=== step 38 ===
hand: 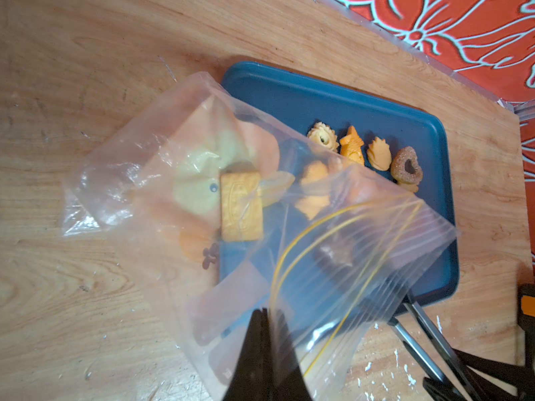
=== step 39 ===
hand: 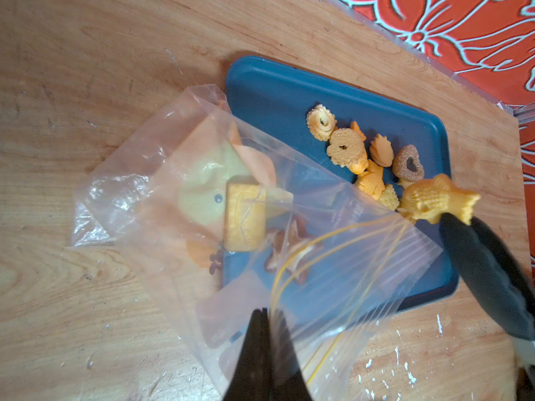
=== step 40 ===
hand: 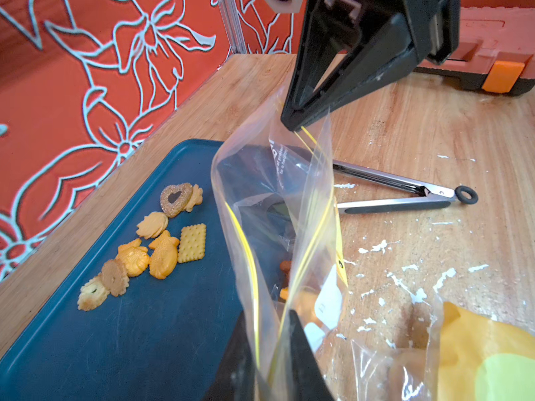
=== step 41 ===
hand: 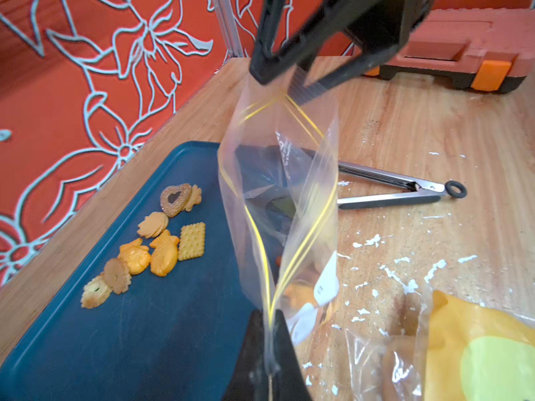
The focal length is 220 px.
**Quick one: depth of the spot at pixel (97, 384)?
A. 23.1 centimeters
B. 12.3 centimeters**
A

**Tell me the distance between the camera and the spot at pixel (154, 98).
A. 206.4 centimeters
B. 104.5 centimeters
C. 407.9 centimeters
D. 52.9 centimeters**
D

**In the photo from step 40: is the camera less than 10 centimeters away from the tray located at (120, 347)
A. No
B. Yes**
A

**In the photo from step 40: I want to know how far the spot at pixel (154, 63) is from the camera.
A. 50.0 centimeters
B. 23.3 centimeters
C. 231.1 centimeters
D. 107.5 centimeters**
A

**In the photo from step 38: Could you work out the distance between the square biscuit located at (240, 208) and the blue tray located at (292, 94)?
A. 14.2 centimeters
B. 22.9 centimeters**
A

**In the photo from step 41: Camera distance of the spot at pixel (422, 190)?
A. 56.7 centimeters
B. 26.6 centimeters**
B

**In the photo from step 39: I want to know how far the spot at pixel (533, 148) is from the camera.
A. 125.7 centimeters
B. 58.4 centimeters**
B

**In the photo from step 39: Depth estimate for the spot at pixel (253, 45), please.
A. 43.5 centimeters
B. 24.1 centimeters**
B

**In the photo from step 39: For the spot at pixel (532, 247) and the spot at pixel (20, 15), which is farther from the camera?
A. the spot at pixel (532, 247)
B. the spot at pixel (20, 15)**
A

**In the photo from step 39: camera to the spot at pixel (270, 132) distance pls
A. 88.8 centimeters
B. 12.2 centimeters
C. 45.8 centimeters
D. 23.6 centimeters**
D

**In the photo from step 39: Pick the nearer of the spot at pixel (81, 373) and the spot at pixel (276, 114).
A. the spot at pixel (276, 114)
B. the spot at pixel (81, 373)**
B

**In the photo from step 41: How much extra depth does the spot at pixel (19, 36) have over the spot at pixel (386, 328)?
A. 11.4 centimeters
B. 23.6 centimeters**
A

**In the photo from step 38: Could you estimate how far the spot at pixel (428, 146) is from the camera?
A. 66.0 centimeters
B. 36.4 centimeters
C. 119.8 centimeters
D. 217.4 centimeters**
B

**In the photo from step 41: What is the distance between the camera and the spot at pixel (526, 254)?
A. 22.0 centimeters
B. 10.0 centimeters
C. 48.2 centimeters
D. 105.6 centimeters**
A

